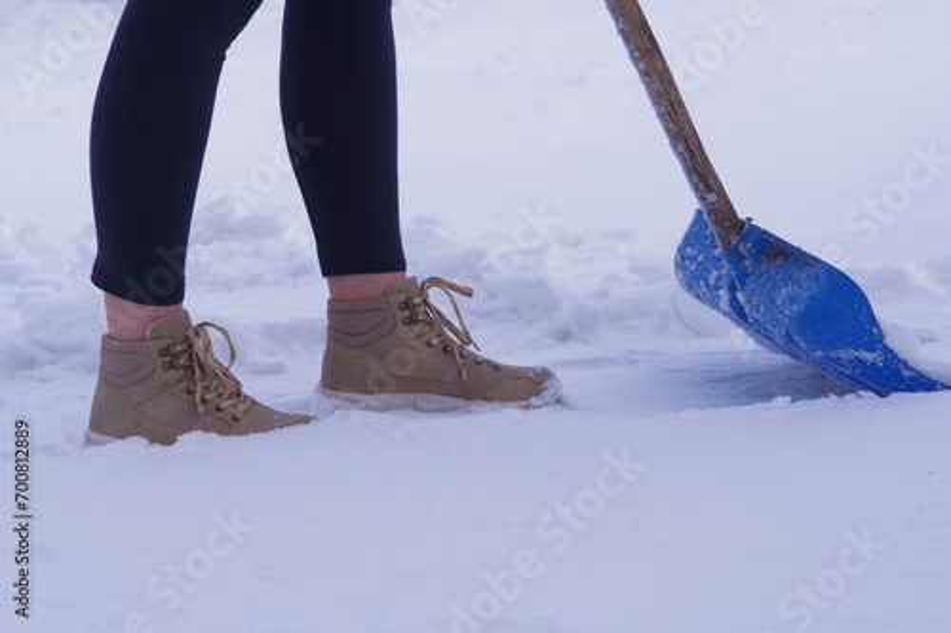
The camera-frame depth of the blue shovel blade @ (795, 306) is 1.708m.
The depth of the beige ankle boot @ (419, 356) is 1.720m.
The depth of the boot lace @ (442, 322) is 1.759m.
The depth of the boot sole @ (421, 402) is 1.729m.
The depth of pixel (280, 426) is 1.645m.
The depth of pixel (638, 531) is 1.367m.
